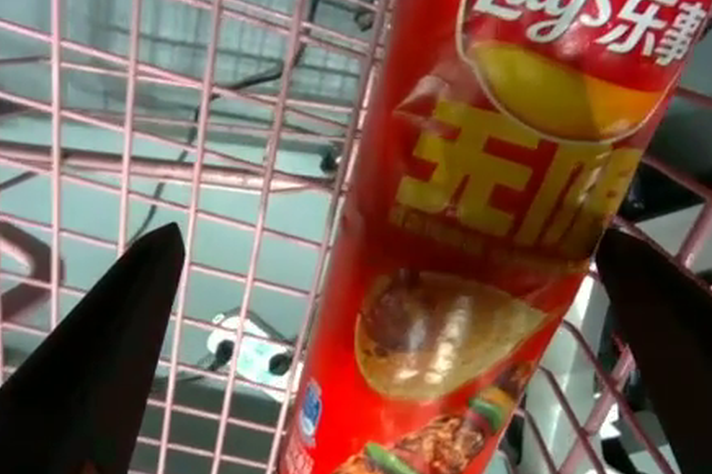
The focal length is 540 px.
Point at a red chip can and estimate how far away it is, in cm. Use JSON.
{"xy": [538, 56], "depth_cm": 10.5}
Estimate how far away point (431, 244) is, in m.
0.125
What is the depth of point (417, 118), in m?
0.118
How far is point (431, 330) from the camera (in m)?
0.132
